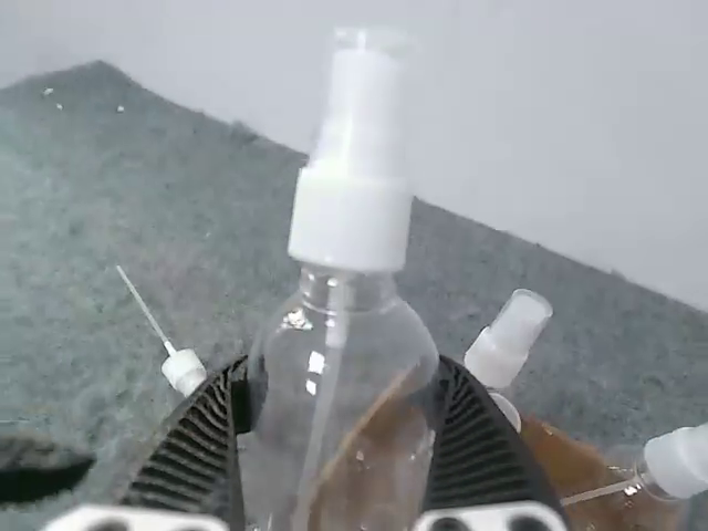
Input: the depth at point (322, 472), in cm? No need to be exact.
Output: 11 centimetres from the camera.
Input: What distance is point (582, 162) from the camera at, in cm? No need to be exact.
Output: The depth is 51 centimetres.
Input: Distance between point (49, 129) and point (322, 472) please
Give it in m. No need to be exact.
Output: My estimate is 0.68 metres.
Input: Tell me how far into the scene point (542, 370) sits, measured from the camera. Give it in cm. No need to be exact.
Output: Point (542, 370) sits about 45 centimetres away.
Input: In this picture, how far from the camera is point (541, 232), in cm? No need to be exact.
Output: Maybe 58 centimetres.
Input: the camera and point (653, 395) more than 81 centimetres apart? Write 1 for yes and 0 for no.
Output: 0
